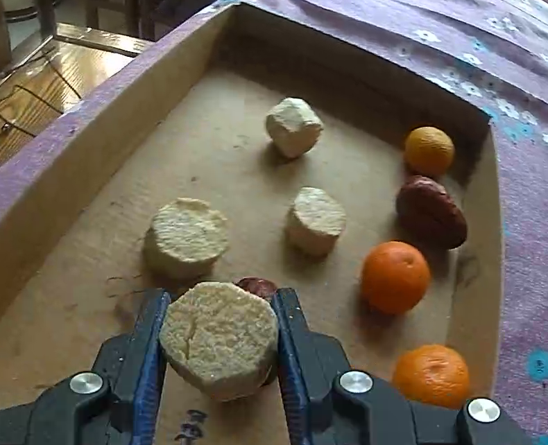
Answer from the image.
proximity winner the spot at (57,222) vs the spot at (399,84) = spot at (57,222)
depth of the spot at (454,425) (cm) = 7.3
distance camera to the spot at (109,419) (cm) = 7.3
depth to the spot at (442,44) (cm) = 39.7
the spot at (289,271) z-depth (cm) = 20.1
the spot at (337,253) depth estimate (cm) = 21.3
